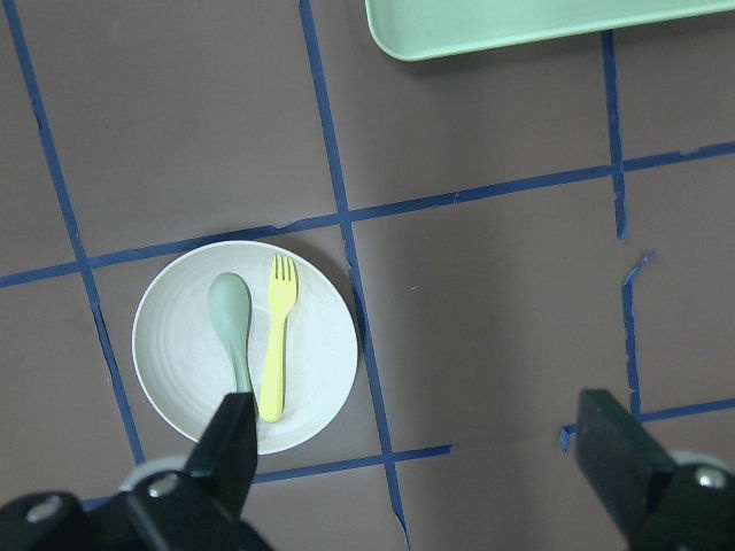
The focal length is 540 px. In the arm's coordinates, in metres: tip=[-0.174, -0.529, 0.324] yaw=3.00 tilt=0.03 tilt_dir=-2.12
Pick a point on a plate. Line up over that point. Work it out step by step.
Plate: at (317, 344)
Going straight down, the gripper lands at: (394, 250)
Offset right in the picture ≈ -0.073 m
Offset up in the picture ≈ -0.086 m
Picture right, in the arm's axes = (cos(yaw), sin(yaw)) = (cos(3.00), sin(3.00)) = (-0.990, 0.141)
Picture up, in the arm's axes = (-sin(yaw), cos(yaw)) = (-0.141, -0.990)
Move = offset right · picture right + offset up · picture up = -0.073 · (-0.990, 0.141) + (-0.086) · (-0.141, -0.990) = (0.084, 0.075) m
Target = tip + move = (-0.174, -0.529) + (0.084, 0.075) = (-0.090, -0.454) m
Distance to move = √(0.084² + 0.075²) = 0.113 m
Lined up already (within 0.02 m)? 0.113 ≥ 0.02, so no
